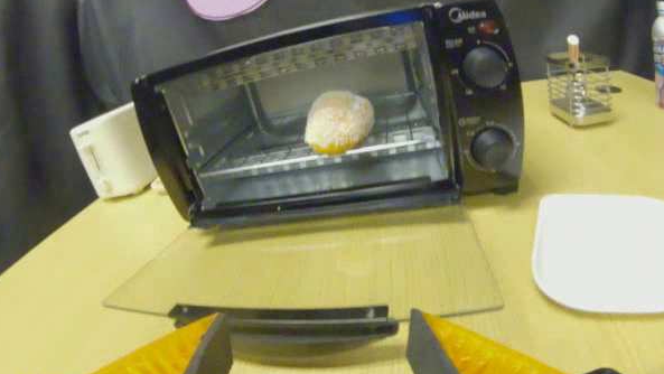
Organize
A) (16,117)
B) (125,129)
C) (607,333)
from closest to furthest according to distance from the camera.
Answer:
(607,333), (125,129), (16,117)

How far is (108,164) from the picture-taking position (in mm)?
562

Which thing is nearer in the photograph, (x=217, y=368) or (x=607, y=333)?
(x=217, y=368)

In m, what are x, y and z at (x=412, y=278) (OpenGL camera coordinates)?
(0.060, -0.077, -0.259)

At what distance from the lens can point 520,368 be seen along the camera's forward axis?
90 mm

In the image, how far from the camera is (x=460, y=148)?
29.6 centimetres

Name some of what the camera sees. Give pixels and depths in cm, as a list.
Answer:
- oven door [315, 268]: 29.5 cm
- white plate [618, 253]: 20.7 cm
- toaster oven [483, 110]: 27.5 cm
- white appliance [113, 150]: 55.3 cm

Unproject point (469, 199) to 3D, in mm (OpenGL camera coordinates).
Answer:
(133, -15, -337)

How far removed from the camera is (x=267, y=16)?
2.402ft

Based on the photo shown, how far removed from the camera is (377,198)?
33.6 cm

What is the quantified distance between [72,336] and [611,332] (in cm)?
42.6

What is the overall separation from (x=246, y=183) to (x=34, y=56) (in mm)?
812

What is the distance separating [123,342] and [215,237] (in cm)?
16.4

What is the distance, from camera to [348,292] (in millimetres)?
258

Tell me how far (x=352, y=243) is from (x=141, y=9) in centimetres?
89.9

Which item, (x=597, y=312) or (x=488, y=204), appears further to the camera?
(x=488, y=204)

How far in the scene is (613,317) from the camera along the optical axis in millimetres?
168

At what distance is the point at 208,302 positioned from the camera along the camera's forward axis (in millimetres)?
274
